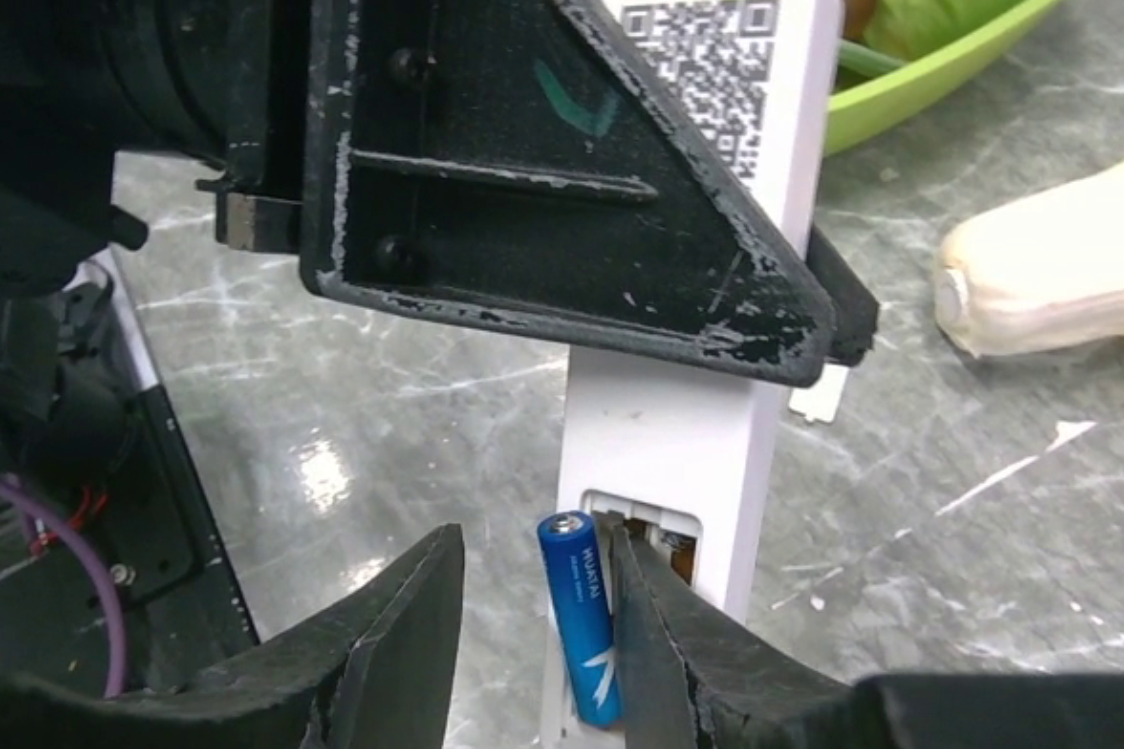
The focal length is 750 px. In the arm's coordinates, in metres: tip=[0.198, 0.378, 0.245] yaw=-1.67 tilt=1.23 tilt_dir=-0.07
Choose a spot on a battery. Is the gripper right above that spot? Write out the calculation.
Battery: at (566, 534)
Spot straight below the gripper: (533, 545)
Error right in the picture ~ 0.008 m
Error up in the picture ~ -0.002 m
Picture right, in the arm's axes = (cos(yaw), sin(yaw)) = (cos(-1.67), sin(-1.67)) = (-0.099, -0.995)
Picture up, in the arm's axes = (-sin(yaw), cos(yaw)) = (0.995, -0.099)
Move = error right * picture right + error up * picture up = 0.008 * (-0.099, -0.995) + (-0.002) * (0.995, -0.099) = (-0.003, -0.008) m
Goal = tip + move = (0.198, 0.378) + (-0.003, -0.008) = (0.195, 0.370) m
Length of the move = sqrt((-0.003)**2 + (-0.008)**2) = 0.009 m
Lined up (within 0.02 m)? 0.009 < 0.02, so yes
